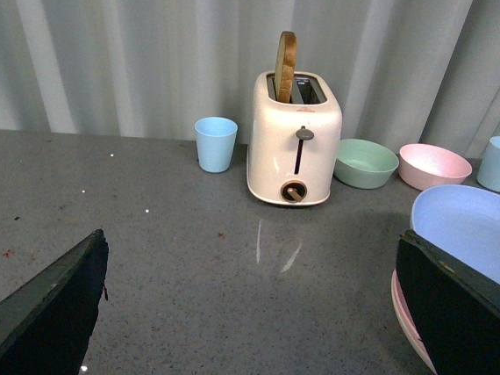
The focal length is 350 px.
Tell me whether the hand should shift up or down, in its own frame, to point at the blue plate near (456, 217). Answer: down
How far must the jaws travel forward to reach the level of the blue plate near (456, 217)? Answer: 9.7 inches
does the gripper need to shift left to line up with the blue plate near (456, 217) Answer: nope
